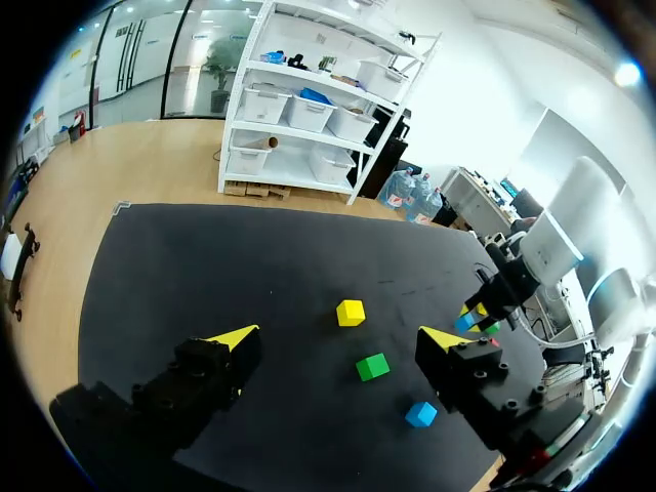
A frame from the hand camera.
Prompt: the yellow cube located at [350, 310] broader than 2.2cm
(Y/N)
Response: Y.

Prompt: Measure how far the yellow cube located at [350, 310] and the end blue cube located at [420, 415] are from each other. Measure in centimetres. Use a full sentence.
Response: The Euclidean distance from the yellow cube located at [350, 310] to the end blue cube located at [420, 415] measures 19.4cm.

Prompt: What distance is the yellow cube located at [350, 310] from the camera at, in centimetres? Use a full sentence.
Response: The range from the camera to the yellow cube located at [350, 310] is 30.0cm.

